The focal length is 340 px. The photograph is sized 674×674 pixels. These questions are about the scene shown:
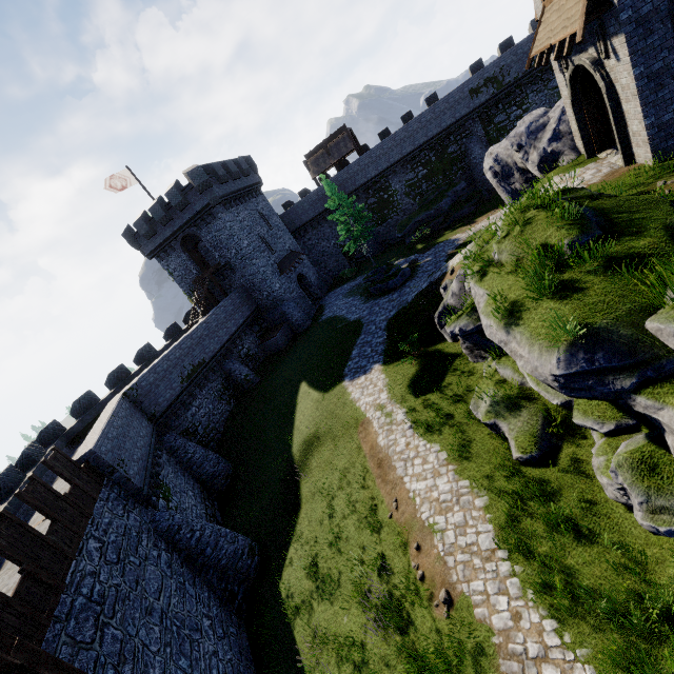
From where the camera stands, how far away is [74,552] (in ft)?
30.3

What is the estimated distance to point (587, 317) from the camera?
676 centimetres

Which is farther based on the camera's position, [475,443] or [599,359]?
[475,443]

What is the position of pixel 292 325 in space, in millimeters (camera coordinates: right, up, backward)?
(-4528, 1119, -34094)

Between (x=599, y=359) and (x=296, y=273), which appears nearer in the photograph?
(x=599, y=359)

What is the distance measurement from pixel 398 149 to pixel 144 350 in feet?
106

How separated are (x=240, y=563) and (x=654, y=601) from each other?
14.2 m

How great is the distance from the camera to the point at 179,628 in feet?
34.6

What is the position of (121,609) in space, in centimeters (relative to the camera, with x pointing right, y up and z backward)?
(-590, -745, -923)

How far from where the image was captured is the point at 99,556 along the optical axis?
32.7ft

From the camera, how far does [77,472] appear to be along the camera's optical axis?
11945 millimetres

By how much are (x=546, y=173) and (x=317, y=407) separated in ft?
55.9

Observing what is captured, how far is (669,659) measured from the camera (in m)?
5.59

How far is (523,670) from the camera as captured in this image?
659cm

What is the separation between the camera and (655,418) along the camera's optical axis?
19.8 feet

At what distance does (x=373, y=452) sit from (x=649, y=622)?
9488 millimetres

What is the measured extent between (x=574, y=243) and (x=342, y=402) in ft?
43.8

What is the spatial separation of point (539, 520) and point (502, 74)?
128 ft

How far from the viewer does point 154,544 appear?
12.7m

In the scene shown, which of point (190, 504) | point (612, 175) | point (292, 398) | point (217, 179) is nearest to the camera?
point (612, 175)

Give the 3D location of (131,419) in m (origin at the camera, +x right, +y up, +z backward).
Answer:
(-11.22, -4.50, -18.36)

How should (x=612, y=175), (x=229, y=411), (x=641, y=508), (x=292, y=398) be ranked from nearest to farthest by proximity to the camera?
(x=641, y=508) → (x=612, y=175) → (x=292, y=398) → (x=229, y=411)
